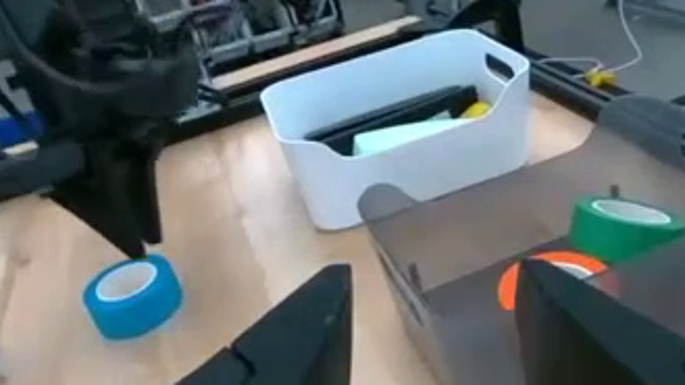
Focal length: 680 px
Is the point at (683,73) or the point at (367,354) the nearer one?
The point at (367,354)
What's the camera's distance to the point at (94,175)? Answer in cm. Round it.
~43 cm
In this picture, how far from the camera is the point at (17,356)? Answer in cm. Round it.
~47 cm
